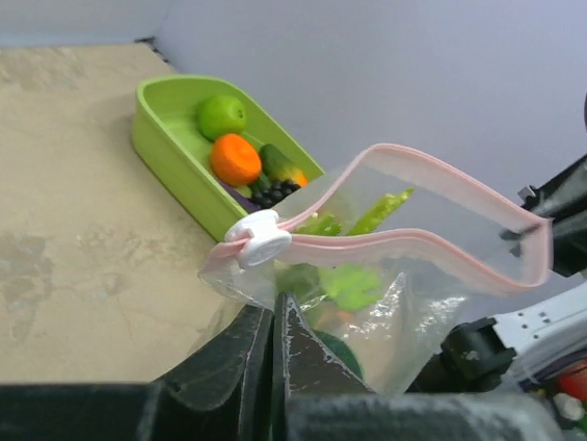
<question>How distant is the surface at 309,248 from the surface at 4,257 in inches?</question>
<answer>Looks like 14.7 inches.</answer>
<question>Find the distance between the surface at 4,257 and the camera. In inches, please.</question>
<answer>16.1 inches from the camera.</answer>
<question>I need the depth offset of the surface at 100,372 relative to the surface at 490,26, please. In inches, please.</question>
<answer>Roughly -13.2 inches.</answer>
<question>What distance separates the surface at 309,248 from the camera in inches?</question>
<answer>Depth: 6.0 inches.</answer>
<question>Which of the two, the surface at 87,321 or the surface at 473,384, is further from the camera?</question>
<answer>The surface at 473,384 is farther.</answer>
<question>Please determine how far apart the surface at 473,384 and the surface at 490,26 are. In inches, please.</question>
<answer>~22.1 inches</answer>
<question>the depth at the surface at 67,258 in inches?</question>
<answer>17.7 inches from the camera.</answer>
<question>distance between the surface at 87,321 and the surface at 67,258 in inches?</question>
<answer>Around 2.8 inches, point to point.</answer>
